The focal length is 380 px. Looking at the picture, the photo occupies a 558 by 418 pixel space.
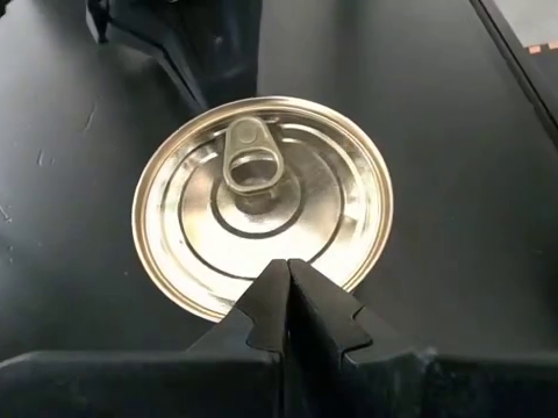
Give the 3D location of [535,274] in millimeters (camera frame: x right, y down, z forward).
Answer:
(98, 25, 150)

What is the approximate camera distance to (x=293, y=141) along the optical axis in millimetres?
137

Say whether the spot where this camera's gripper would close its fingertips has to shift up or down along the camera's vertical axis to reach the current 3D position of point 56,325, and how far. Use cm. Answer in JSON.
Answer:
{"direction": "down", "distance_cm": 3.0}

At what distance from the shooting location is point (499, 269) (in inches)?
5.96

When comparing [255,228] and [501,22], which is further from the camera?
[501,22]

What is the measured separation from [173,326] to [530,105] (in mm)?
193

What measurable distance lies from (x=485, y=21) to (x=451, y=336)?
0.175 meters

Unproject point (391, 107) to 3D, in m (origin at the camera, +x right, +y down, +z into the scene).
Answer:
(0.056, -0.051, 0.193)

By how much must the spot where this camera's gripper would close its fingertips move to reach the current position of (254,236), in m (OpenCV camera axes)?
(-0.012, -0.011, 0.018)

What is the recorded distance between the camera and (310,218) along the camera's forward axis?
0.128 m

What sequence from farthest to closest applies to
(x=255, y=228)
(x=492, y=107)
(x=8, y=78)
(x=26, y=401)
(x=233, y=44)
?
(x=8, y=78) → (x=492, y=107) → (x=233, y=44) → (x=255, y=228) → (x=26, y=401)

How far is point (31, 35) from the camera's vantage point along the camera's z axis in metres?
0.250

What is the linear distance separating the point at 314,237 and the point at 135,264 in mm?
87

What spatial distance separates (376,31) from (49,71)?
0.203 meters

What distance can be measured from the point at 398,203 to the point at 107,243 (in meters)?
0.133

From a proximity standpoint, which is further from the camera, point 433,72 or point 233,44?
point 433,72

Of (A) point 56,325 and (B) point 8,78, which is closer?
(A) point 56,325

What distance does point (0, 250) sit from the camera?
0.173 meters

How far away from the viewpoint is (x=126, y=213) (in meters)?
0.177

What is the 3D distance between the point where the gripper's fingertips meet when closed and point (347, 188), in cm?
3.8

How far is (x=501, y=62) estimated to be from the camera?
0.658 feet

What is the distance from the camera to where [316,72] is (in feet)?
0.685

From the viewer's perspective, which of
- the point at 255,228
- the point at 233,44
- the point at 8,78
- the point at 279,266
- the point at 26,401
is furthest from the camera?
the point at 8,78

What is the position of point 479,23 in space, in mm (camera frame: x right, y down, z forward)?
(111, -103, 215)

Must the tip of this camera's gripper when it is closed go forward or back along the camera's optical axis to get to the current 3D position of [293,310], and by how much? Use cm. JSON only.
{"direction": "back", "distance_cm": 2.3}

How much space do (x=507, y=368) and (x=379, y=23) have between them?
227 mm

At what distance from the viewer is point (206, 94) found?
0.507 feet
